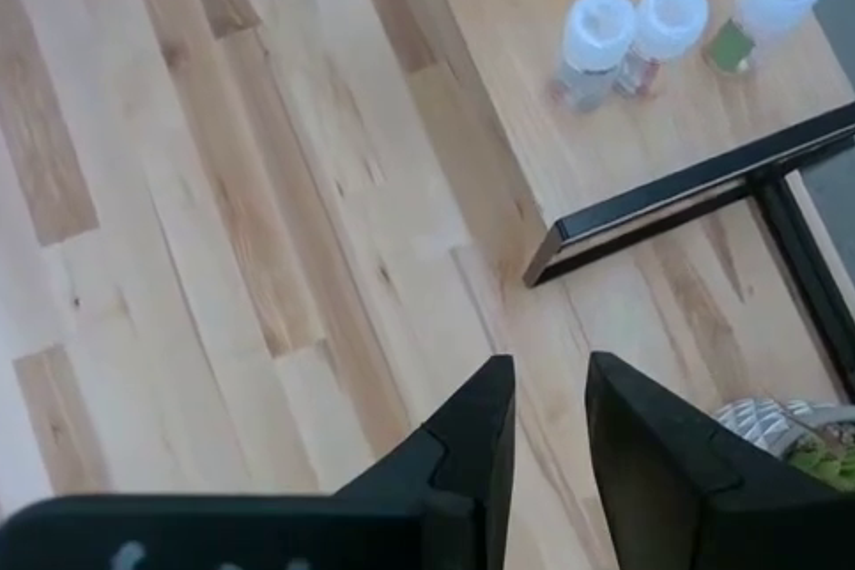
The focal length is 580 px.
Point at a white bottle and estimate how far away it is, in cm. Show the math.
Position in the image: (602, 13)
Opposite edges: (564, 37), (620, 62)
Apparent size = √((620 - 564)² + (62 - 37)²) = 61 px
Actual size ≈ 2.9 cm
Depth = focal length · actual size / apparent size = 580 · 2.9 / 61 = 27.6 cm
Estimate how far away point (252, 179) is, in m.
0.454
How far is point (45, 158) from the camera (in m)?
0.448
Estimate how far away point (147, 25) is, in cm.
46.8
